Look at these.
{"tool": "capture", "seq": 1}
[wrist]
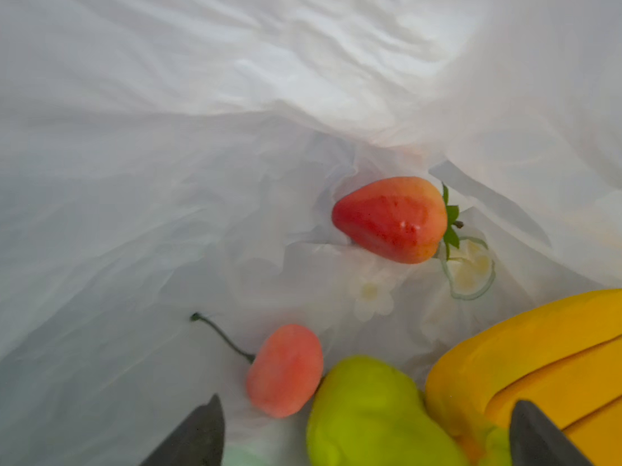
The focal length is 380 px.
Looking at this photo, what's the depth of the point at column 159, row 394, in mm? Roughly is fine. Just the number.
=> 228
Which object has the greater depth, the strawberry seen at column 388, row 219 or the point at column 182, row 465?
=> strawberry seen at column 388, row 219
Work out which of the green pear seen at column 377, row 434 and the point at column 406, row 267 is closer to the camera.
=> green pear seen at column 377, row 434
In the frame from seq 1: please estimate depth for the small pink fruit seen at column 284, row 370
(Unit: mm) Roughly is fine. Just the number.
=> 206
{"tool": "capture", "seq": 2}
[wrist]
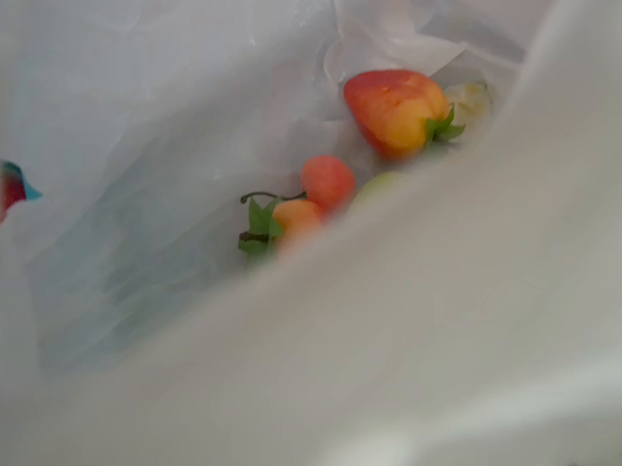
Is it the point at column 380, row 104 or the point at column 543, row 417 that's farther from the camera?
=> point at column 380, row 104
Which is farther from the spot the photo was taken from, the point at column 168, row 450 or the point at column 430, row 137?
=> point at column 430, row 137
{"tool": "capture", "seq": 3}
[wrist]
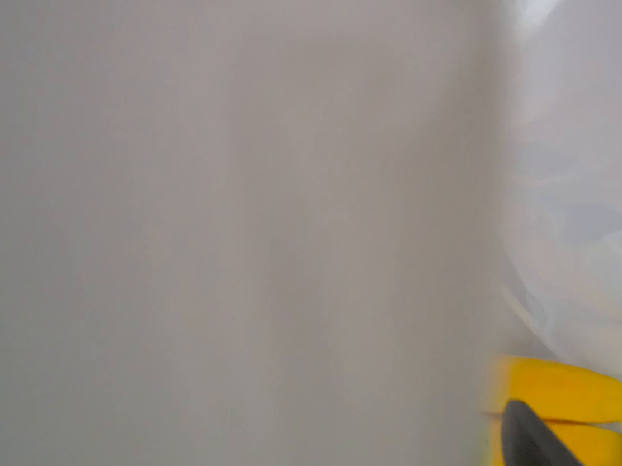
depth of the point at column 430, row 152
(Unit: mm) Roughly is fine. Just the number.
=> 221
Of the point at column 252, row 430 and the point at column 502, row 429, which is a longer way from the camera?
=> point at column 252, row 430
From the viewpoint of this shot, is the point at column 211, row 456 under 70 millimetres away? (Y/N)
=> N
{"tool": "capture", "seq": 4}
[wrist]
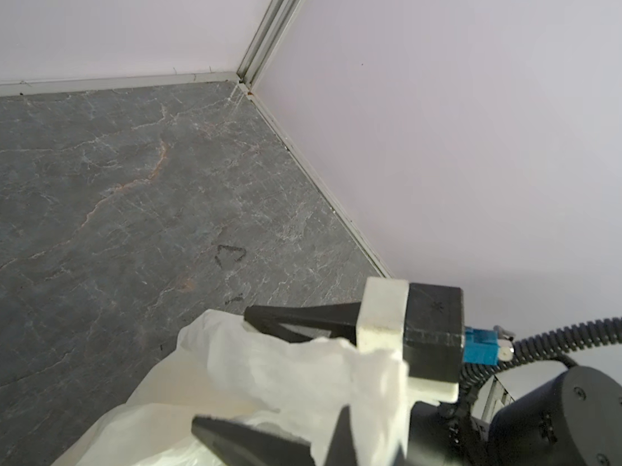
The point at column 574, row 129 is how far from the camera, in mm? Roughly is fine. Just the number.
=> 502
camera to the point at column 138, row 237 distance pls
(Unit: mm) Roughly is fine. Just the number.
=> 498
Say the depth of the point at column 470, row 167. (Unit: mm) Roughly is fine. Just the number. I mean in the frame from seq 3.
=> 214
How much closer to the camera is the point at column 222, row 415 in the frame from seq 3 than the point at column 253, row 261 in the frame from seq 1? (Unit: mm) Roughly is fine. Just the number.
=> 58
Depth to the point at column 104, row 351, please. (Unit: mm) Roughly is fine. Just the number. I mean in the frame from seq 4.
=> 418
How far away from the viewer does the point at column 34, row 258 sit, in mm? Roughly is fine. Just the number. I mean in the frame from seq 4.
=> 429
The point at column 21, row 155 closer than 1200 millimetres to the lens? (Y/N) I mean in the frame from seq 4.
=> Y
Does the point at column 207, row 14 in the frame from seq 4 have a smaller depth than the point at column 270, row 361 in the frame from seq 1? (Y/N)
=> N
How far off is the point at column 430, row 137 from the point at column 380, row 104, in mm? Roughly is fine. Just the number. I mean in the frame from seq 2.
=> 39
